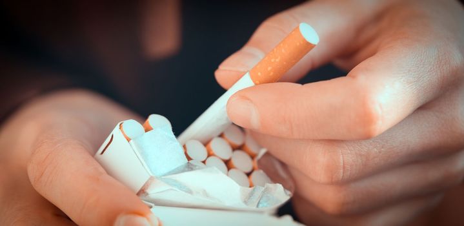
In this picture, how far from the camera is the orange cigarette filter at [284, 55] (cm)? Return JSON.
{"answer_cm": 17.6}
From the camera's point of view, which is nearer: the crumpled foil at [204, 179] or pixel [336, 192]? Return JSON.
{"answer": "crumpled foil at [204, 179]"}
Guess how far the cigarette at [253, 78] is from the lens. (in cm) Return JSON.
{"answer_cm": 18.5}
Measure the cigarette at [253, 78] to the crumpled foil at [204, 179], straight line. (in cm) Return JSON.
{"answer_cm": 3.7}
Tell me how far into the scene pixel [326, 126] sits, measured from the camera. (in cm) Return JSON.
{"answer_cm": 18.1}
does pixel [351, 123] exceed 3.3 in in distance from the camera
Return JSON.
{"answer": true}
